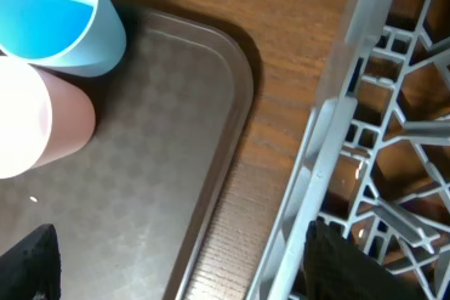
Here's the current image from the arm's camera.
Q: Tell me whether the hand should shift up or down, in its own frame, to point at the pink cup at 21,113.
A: down
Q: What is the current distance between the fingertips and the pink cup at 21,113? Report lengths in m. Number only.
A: 0.195
